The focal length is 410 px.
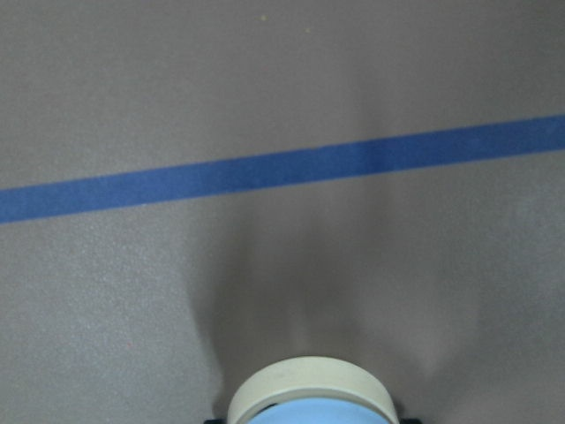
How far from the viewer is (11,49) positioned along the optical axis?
0.116 metres

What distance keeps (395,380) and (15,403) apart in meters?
0.149

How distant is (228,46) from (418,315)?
0.110 meters

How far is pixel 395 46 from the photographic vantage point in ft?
0.381

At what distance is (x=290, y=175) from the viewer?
0.129 meters

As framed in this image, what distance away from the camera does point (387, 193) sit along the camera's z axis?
131 millimetres

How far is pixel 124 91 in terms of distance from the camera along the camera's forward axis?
0.395 ft

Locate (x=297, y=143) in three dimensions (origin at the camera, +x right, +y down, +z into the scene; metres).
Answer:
(0.004, -0.022, 0.126)

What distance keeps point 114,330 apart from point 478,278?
131mm

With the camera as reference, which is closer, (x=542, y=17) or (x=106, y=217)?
(x=542, y=17)

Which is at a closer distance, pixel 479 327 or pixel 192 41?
pixel 192 41

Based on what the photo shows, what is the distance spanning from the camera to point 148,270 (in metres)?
0.141

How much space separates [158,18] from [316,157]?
0.197 ft

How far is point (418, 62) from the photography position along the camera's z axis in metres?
0.118

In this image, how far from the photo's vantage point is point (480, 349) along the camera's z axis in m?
0.153

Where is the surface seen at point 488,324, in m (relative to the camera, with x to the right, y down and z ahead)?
(0.075, 0.040, 0.149)

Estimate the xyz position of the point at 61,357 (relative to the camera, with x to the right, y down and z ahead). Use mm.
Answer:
(-83, 54, 153)

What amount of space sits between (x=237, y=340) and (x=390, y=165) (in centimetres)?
8.3

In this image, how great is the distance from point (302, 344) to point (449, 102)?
0.096 m

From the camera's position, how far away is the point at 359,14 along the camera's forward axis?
0.372 ft
